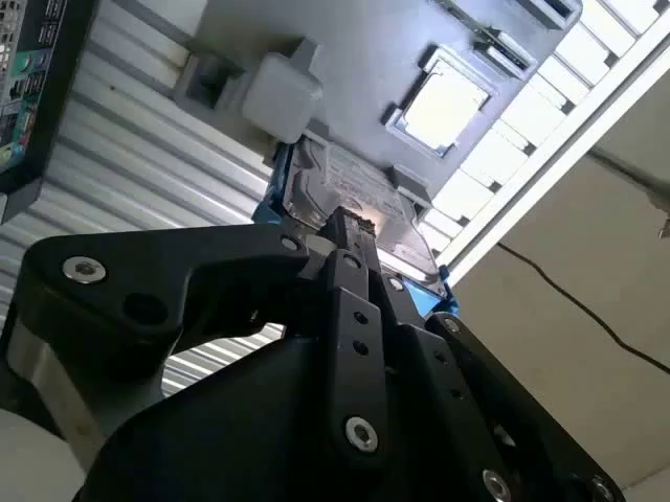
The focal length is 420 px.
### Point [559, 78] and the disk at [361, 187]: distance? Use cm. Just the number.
17.8

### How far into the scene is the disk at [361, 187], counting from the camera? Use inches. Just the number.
10.2

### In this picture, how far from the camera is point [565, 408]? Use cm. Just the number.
174.5

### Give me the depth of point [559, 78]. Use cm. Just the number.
30.3

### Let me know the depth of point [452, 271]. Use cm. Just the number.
39.4

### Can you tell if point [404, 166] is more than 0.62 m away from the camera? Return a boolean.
false

